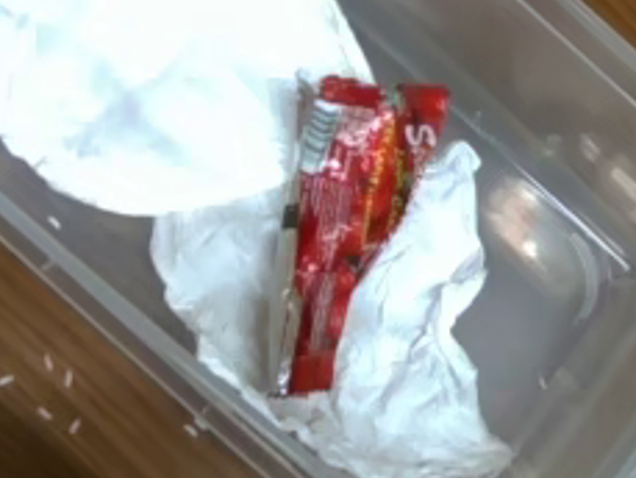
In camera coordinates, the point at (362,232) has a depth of 35.3 centimetres.
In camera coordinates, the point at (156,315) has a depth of 37.0 centimetres.
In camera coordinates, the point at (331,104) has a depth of 37.6 centimetres.
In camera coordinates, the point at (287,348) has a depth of 33.1 centimetres.
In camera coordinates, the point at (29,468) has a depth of 35.4 centimetres.
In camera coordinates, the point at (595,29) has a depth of 32.0 centimetres.
